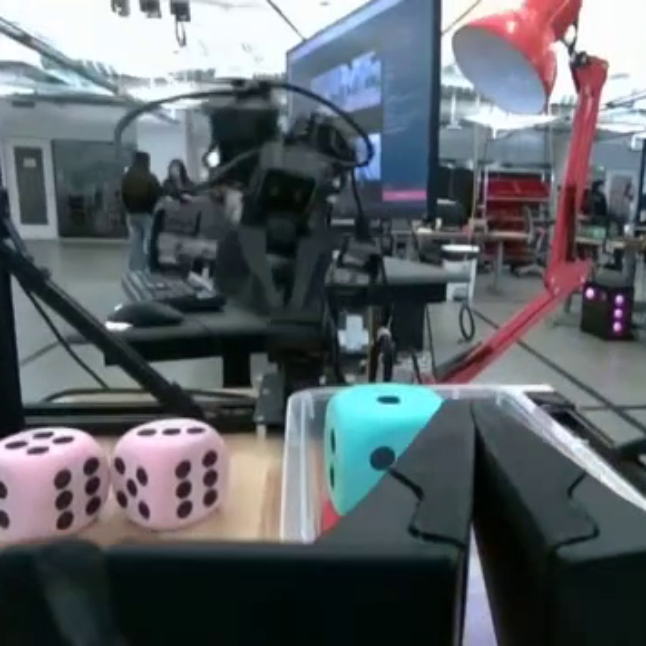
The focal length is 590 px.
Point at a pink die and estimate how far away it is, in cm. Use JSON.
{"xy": [171, 461], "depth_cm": 51.5}
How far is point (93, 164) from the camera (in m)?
5.308
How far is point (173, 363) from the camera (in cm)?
103.1
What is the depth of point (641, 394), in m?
3.583
